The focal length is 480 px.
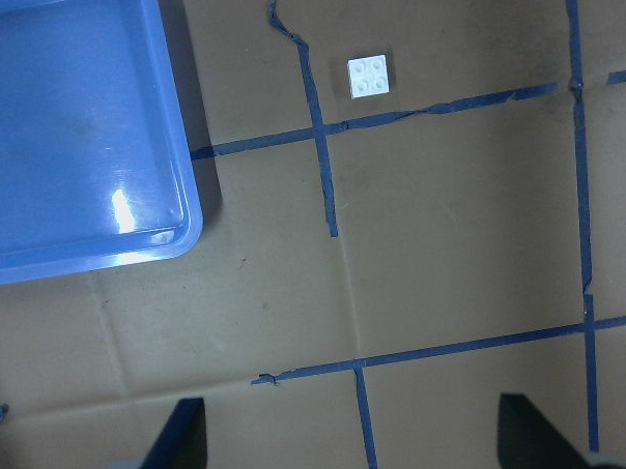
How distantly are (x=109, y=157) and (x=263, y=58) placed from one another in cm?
17.2

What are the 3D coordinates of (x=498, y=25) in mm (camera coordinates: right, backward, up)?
(164, -421, 186)

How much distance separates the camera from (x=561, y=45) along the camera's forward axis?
0.424 meters

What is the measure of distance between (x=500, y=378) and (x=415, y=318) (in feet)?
0.374

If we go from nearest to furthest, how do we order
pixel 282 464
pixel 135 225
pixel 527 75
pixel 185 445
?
1. pixel 185 445
2. pixel 527 75
3. pixel 135 225
4. pixel 282 464

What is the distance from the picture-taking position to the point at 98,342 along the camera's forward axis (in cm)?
49.6

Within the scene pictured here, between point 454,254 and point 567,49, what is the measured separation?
8.31 inches

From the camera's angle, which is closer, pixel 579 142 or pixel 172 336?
pixel 579 142

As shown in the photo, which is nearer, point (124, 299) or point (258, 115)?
point (258, 115)

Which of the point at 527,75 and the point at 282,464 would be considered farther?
the point at 282,464

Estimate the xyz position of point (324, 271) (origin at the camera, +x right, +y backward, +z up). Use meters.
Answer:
(0.012, -0.475, -0.037)

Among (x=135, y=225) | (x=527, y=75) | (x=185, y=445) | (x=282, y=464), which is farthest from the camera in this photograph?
(x=282, y=464)

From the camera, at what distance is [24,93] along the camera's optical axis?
43.8cm

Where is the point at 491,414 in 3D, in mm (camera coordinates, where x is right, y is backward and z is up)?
(190, -510, -192)

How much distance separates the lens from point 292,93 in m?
0.436

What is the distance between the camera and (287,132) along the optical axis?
445 mm

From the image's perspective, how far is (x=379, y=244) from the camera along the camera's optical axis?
18.44 inches

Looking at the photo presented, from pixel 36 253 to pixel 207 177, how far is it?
186 millimetres

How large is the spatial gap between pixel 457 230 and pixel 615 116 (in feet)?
0.579

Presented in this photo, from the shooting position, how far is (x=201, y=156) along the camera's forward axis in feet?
1.476

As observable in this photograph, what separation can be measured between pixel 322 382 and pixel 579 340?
26.8 centimetres

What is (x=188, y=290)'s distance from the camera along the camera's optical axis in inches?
18.95

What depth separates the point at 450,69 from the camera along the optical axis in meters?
0.430
